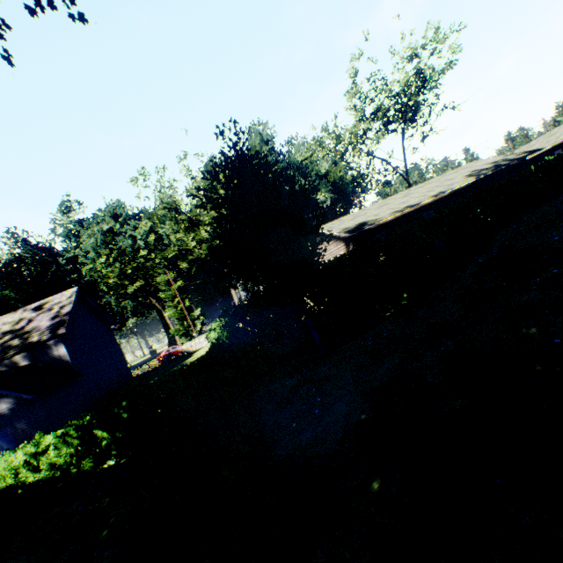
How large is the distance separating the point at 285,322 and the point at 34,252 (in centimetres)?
6617

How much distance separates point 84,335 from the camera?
85.0 ft

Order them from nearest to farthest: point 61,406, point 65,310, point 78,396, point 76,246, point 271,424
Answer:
point 271,424, point 61,406, point 78,396, point 65,310, point 76,246

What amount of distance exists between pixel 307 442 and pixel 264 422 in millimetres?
2053

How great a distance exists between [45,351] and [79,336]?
3.09 metres

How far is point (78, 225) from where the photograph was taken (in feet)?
189

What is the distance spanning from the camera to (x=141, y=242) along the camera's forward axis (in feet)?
194

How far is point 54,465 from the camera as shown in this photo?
33.2ft

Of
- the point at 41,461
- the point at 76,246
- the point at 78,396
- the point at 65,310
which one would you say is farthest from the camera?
the point at 76,246

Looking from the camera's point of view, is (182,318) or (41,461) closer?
(41,461)

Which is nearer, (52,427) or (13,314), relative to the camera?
(52,427)

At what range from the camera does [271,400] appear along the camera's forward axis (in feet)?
28.6

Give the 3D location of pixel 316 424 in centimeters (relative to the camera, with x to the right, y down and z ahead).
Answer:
(77, 316, 623)

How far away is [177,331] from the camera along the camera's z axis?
5684 centimetres

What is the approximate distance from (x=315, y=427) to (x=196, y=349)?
35141 mm

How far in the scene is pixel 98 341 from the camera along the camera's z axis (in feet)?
91.7

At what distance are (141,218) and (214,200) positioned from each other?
64.4 meters

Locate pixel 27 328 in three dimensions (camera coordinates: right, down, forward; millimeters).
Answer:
(-21454, 3979, 23797)

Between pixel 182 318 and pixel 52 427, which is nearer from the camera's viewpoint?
pixel 52 427

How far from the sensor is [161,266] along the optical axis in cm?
5875

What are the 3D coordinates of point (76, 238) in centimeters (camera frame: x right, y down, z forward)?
(-4481, -931, 6141)

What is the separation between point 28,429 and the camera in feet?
56.7

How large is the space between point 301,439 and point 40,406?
19.8 metres
